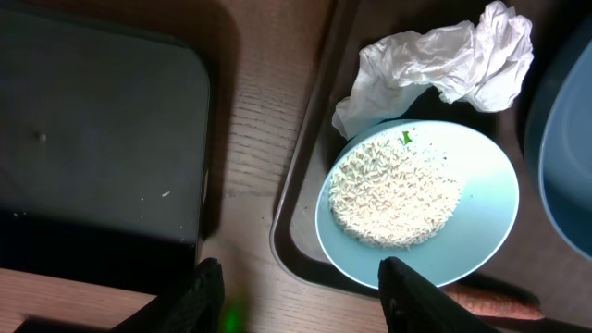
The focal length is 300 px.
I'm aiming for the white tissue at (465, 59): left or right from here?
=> Right
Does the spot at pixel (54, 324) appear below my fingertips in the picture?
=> Yes
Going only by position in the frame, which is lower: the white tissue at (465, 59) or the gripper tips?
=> The gripper tips
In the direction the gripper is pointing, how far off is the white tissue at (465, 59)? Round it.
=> ~9 cm
